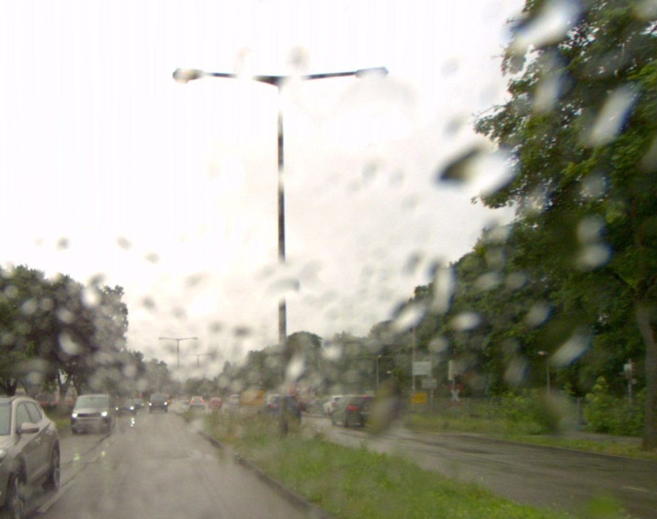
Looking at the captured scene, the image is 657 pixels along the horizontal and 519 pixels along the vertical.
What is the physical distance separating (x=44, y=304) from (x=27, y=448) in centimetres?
4419

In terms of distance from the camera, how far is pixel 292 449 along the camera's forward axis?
40.7 feet

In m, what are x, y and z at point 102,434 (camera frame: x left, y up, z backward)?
(9.66, -7.28, -22.01)

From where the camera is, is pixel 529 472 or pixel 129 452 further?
pixel 129 452

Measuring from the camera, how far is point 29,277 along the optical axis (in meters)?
48.2

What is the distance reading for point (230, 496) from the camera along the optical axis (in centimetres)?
821

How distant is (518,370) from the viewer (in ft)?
179

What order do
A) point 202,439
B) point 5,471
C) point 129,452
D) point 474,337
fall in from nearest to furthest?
point 5,471 < point 129,452 < point 202,439 < point 474,337

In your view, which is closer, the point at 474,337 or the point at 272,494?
the point at 272,494

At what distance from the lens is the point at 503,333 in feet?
171

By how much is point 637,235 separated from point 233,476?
40.5 feet

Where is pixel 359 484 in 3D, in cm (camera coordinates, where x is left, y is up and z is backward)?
(-44, -310, -782)

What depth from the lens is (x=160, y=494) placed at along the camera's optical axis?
27.1 ft

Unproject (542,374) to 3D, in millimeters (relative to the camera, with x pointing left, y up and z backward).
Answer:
(-16156, -9507, -50609)

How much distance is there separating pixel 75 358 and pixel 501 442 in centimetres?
4179

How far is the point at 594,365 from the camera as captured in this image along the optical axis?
40.5 meters

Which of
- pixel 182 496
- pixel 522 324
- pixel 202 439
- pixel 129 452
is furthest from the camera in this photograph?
pixel 522 324

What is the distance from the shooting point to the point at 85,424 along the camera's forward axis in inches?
858

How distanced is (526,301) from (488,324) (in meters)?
11.7

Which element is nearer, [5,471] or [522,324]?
[5,471]

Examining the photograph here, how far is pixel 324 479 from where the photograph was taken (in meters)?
8.49

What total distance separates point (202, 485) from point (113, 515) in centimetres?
270

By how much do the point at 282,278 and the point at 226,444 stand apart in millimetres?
4766
